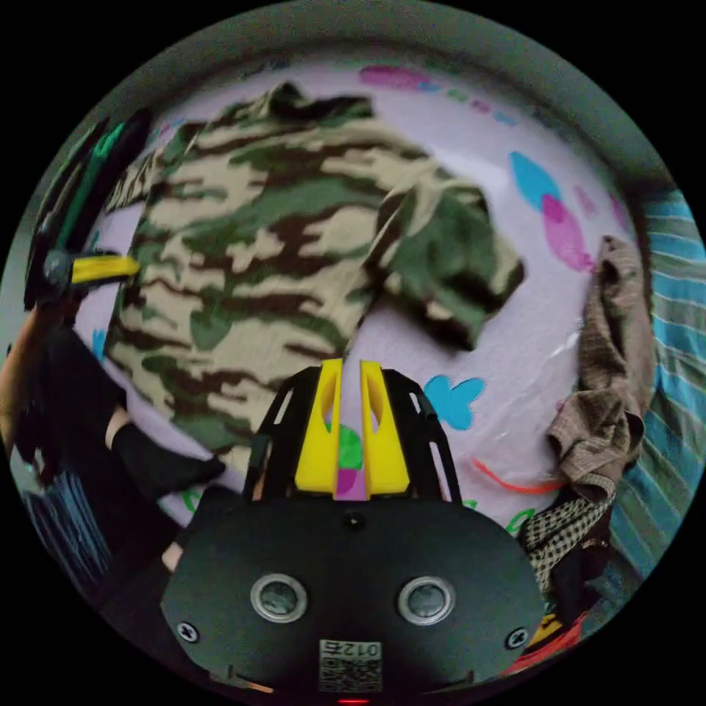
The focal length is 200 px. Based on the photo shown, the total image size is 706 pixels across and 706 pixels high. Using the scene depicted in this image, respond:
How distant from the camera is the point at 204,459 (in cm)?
23.0

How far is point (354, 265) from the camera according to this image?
18.6 cm

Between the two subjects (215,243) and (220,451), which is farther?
(220,451)

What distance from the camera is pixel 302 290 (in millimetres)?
198

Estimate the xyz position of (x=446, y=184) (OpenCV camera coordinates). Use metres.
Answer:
(0.104, -0.195, 0.168)

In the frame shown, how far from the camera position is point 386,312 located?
0.207 m

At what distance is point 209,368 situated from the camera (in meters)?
0.213

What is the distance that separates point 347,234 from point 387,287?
6.7 cm

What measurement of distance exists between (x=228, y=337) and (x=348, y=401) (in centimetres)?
15.6

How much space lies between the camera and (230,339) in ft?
0.683

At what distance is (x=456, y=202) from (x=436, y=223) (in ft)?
0.120

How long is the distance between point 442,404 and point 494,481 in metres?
0.190

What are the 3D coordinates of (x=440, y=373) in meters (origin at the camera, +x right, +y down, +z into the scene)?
(0.096, 0.017, 0.217)

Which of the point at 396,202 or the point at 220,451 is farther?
the point at 220,451

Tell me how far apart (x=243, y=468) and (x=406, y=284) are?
29.8cm

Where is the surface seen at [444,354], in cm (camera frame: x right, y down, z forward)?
(9.9, -0.4, 21.3)

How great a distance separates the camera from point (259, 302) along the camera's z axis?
7.94 inches

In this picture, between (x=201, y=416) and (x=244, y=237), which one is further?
(x=201, y=416)

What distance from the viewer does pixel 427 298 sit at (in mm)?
185

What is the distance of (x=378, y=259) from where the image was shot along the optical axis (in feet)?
0.596

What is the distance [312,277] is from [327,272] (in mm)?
16
